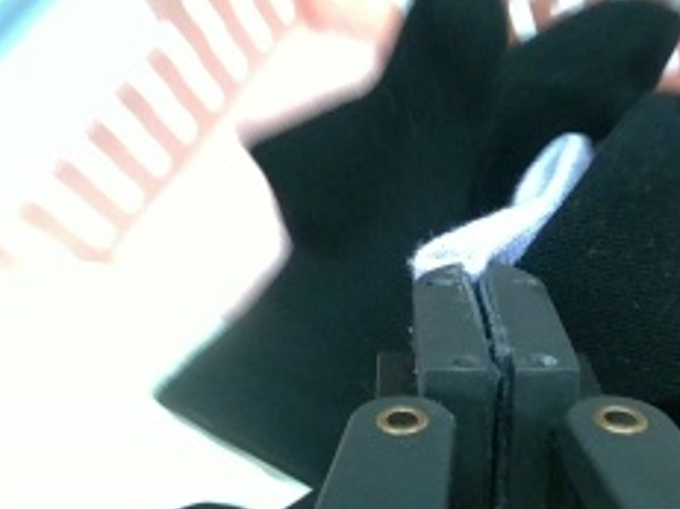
The scene depth at the surface at column 525, row 386 is 0.075 m.
The distance from the surface at column 142, row 245 to the surface at column 228, row 145 is 0.046 m.
Along the camera's viewing axis, the surface at column 151, row 51 is 0.205 m out.
Depth comparison of the surface at column 101, row 483 and the surface at column 142, row 245: the farther is the surface at column 142, row 245.
